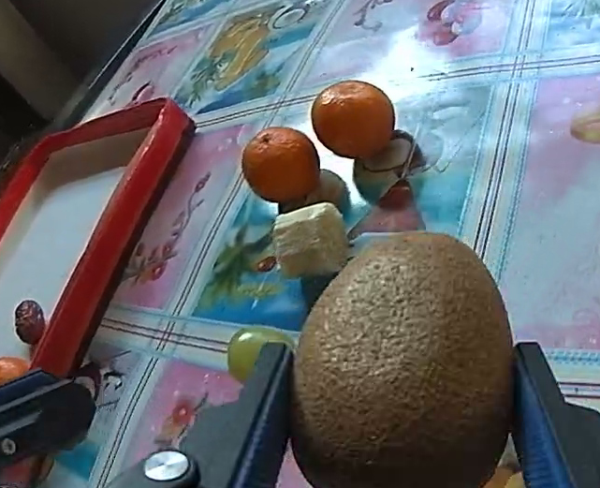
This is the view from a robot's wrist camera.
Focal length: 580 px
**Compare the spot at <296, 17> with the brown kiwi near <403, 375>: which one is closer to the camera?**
brown kiwi near <403, 375>

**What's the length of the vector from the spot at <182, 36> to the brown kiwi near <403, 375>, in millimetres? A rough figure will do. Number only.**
493

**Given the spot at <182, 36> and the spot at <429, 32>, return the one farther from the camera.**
spot at <182, 36>

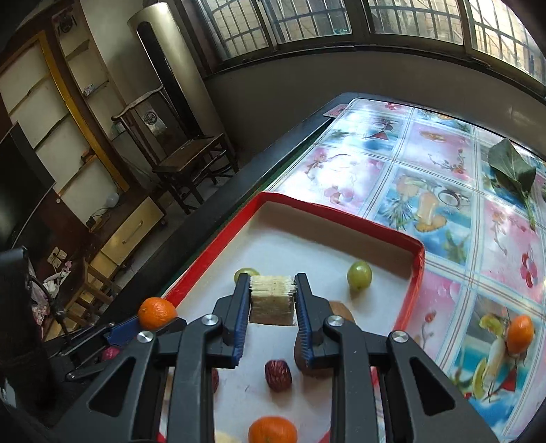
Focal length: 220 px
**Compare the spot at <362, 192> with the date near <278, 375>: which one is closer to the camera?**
date near <278, 375>

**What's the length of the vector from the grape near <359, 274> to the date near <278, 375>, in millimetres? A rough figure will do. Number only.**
105

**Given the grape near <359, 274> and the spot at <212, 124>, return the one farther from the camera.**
spot at <212, 124>

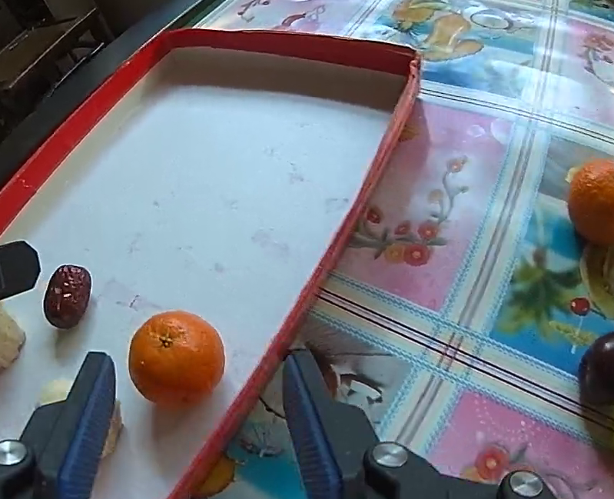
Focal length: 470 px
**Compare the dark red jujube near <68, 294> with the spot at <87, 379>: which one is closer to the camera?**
spot at <87, 379>

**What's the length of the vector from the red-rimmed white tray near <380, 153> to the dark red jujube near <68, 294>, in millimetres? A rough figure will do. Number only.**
156

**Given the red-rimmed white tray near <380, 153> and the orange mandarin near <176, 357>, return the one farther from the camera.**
red-rimmed white tray

